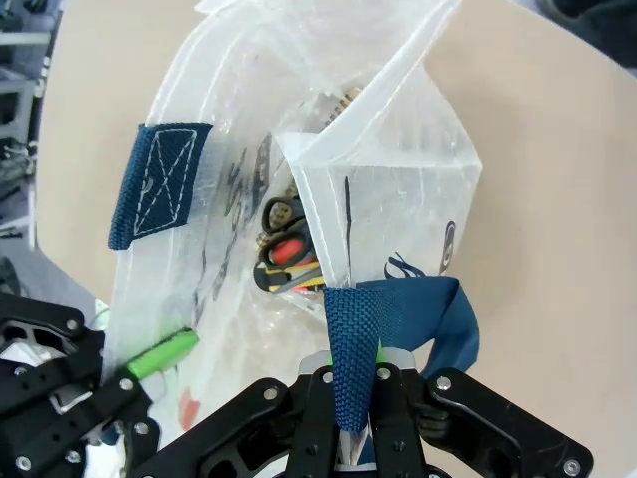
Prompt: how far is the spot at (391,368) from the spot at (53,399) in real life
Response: approximately 139 millimetres

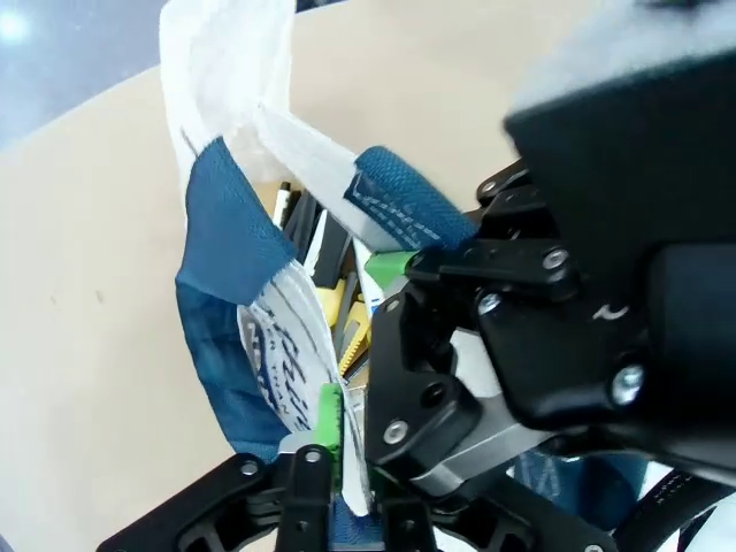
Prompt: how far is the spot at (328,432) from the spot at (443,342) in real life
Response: approximately 41 millimetres

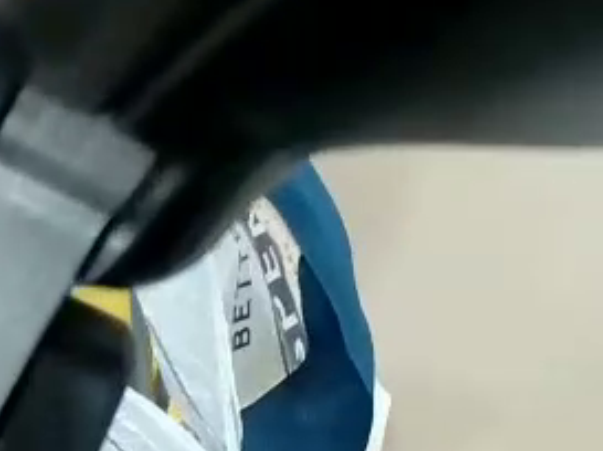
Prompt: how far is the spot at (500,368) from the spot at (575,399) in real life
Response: approximately 50 millimetres

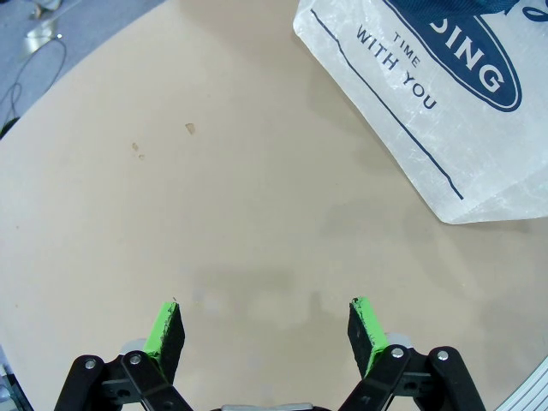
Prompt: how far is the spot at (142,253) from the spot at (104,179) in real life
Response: approximately 90 millimetres

